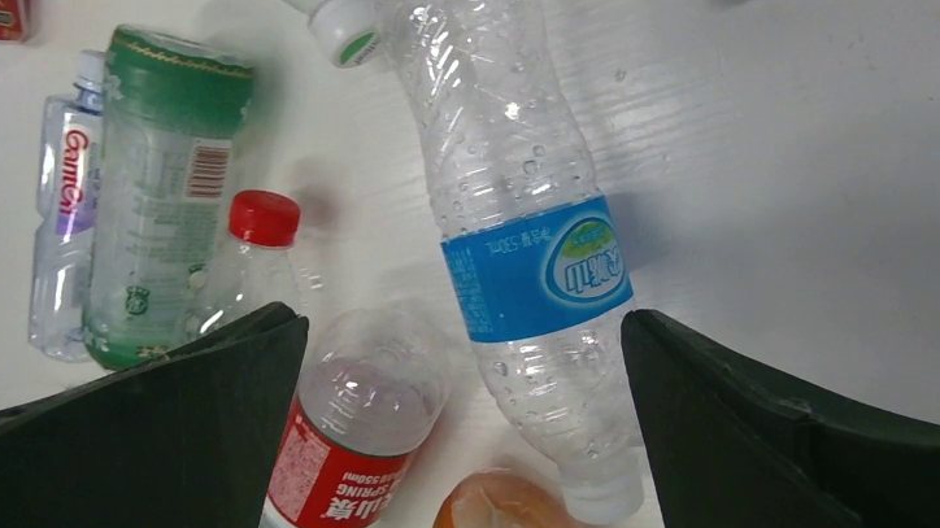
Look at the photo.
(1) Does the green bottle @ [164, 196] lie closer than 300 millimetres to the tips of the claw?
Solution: Yep
